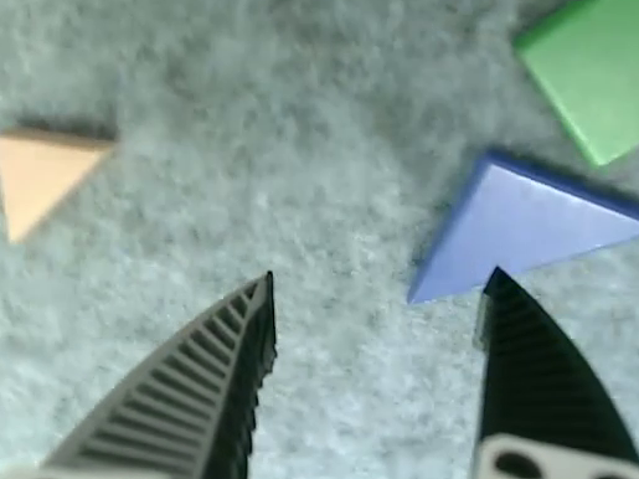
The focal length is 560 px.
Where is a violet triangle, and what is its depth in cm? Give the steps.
Location: (531, 226)
Opposite edges: (501, 149), (538, 265)
Apparent size = sqrt((538 - 501)^2 + (265 - 149)^2) = 122 px
Real size: about 3.7 cm
Depth = focal length * real size / apparent size = 560 * 3.7 / 122 = 17.0 cm
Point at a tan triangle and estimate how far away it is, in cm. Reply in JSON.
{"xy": [41, 170], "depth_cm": 17.0}
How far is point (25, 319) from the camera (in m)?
0.200
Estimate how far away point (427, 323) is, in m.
0.183
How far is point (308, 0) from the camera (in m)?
0.146
